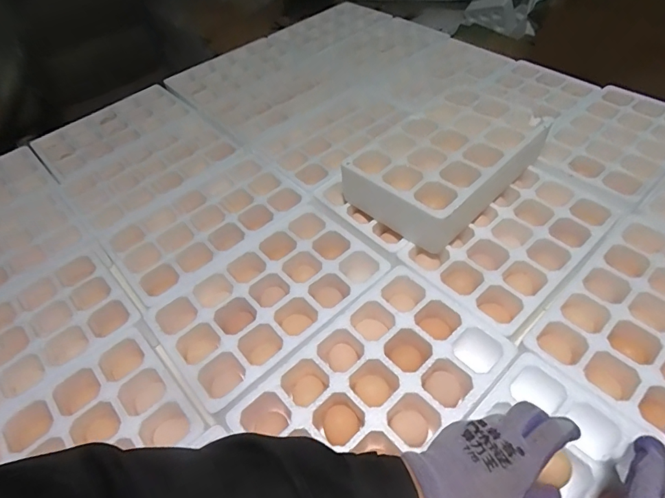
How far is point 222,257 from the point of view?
607mm

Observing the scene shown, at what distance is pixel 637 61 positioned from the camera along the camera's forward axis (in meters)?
1.195

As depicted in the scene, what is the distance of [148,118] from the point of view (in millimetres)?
909

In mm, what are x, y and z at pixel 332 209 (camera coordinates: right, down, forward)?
(-1, -62, 655)

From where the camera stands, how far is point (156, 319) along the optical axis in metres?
0.547

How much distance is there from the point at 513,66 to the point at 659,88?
0.625m

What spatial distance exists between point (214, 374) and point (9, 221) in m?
0.485

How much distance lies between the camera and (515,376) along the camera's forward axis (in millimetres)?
458

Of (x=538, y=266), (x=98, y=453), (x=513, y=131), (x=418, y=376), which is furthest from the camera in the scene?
(x=513, y=131)

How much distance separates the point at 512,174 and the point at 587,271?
17.9 centimetres

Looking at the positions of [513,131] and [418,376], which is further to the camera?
[513,131]

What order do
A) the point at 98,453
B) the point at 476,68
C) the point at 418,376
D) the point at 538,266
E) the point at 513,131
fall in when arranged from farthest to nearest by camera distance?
the point at 476,68 > the point at 513,131 > the point at 538,266 > the point at 418,376 > the point at 98,453

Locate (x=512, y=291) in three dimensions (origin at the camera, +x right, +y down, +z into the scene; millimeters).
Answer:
(232, 54, 534)

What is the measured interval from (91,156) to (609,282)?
923 mm

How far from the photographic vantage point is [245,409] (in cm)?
46.1

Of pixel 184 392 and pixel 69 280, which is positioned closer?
pixel 184 392

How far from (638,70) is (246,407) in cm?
141.7

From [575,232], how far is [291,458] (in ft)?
1.662

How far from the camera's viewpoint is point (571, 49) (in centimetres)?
130.7

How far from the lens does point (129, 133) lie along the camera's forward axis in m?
0.862

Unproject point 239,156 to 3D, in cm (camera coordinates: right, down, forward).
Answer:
(-17.0, -17.0, 75.8)

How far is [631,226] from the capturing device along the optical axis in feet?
1.938

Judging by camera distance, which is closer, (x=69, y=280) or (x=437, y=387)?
(x=437, y=387)
